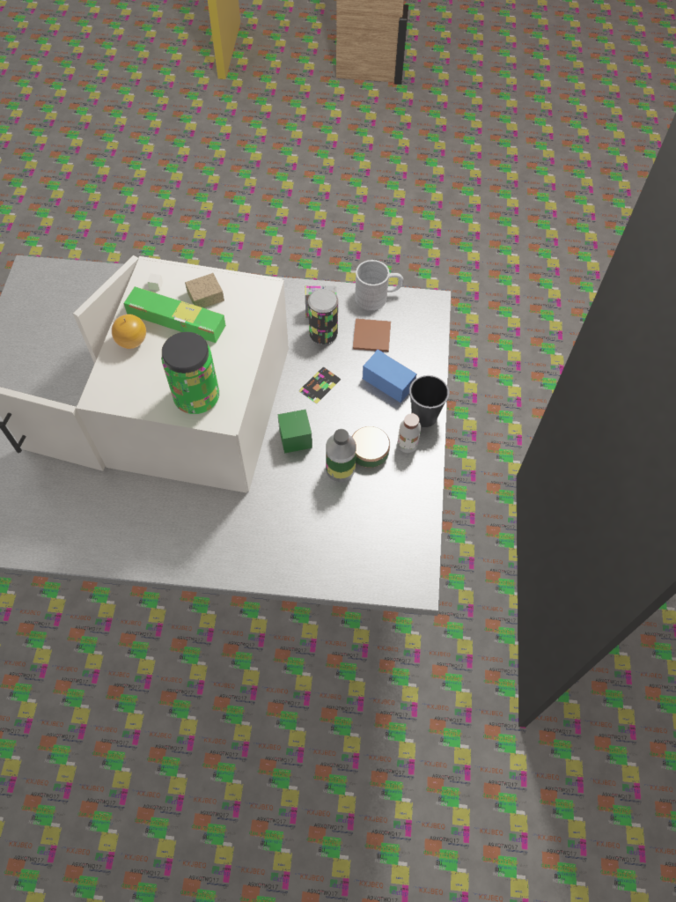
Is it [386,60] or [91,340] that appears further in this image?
[386,60]

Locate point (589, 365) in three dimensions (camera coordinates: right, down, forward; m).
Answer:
(0.593, -0.201, 1.899)

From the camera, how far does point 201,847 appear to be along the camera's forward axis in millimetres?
2151

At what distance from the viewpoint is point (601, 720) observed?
232.3 centimetres

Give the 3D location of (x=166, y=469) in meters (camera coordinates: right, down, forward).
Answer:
(-0.347, 0.037, 1.629)

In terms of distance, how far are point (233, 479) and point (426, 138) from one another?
2.454 metres

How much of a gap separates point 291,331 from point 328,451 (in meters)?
0.395

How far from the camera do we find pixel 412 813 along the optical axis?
2.197 meters

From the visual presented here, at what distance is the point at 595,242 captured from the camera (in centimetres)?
323.0

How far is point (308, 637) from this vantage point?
7.981 feet

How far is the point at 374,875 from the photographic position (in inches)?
83.59

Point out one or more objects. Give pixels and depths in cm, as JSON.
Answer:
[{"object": "block", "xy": [388, 375], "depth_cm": 173.9}, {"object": "tile", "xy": [371, 335], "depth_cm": 184.5}]

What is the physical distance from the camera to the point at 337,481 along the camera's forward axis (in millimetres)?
1668

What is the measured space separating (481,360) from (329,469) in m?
1.452

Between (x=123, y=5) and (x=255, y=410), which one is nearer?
(x=255, y=410)

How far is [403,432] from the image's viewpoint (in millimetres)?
1646

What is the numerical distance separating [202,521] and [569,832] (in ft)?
4.539

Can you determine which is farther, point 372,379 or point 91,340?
point 372,379
